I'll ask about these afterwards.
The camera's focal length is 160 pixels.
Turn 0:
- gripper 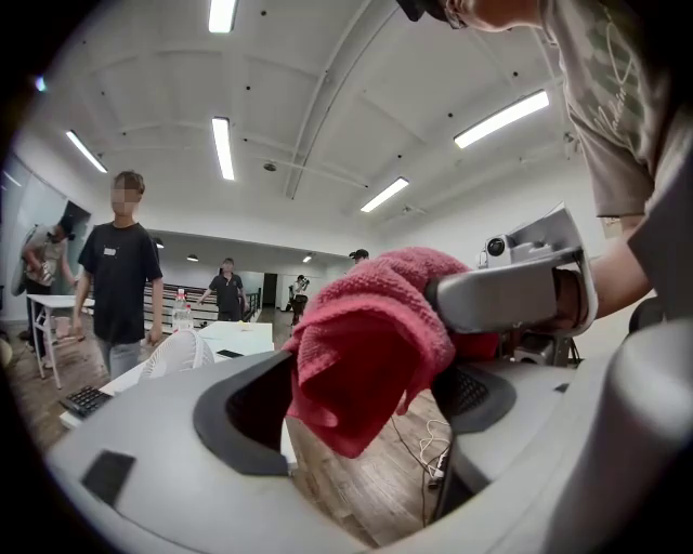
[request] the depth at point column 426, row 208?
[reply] 3.35 m.
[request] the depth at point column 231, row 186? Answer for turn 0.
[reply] 2.78 m.
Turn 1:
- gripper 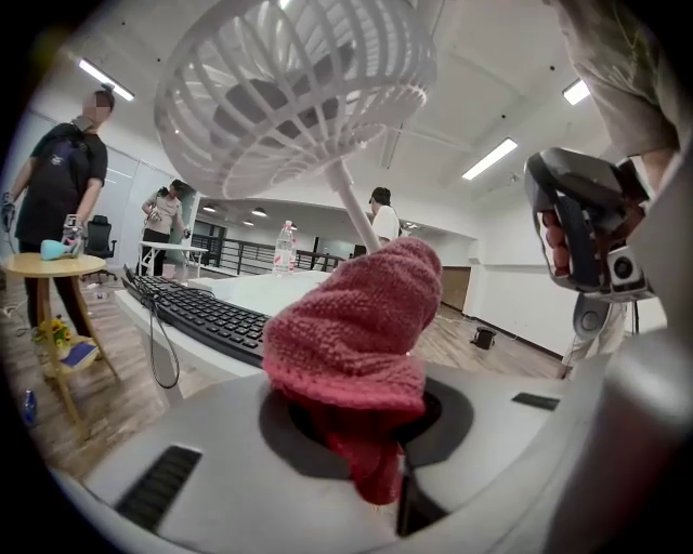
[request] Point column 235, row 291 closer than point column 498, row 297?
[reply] Yes.
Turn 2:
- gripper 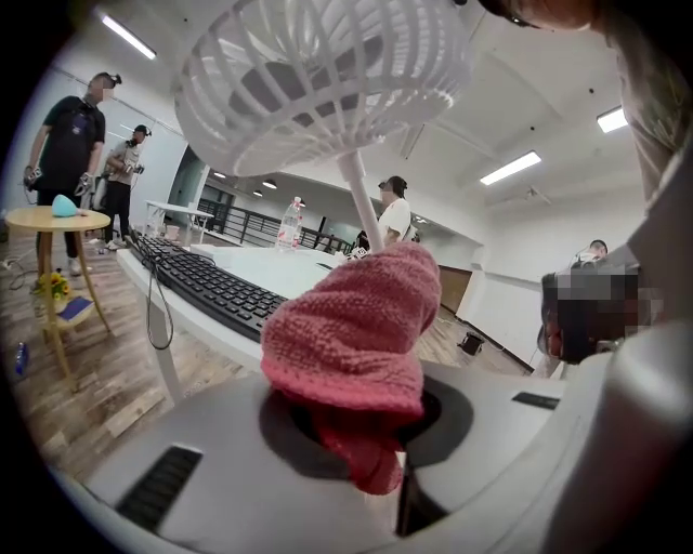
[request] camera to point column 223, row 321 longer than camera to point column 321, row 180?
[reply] No.
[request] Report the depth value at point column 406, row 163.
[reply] 3.25 m.
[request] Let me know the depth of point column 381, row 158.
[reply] 3.23 m.
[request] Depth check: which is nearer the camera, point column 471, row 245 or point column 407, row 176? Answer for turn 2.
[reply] Point column 407, row 176.
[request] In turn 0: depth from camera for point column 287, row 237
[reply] 3.44 m.
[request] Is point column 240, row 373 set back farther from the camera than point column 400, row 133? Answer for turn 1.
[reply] No.
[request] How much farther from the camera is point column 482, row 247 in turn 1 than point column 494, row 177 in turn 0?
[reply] 1.38 m.
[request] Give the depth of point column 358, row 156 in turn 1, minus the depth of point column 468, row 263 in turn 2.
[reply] -0.61 m.
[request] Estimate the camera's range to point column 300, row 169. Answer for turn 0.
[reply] 2.64 m.
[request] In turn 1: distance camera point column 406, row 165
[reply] 3.22 m.
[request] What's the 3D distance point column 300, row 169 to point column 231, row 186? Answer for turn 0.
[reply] 1.72 m.
